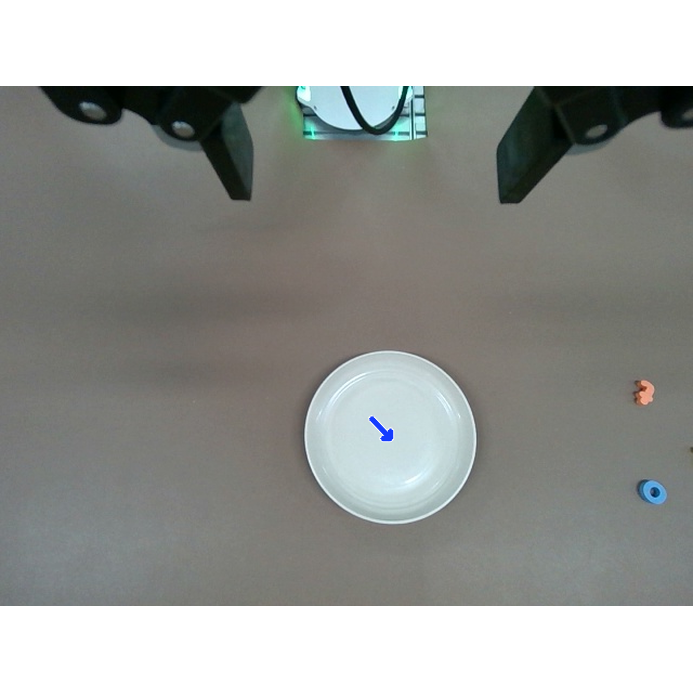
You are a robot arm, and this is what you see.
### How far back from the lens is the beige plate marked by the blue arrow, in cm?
approximately 50.4cm

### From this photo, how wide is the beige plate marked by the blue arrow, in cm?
approximately 19.9cm

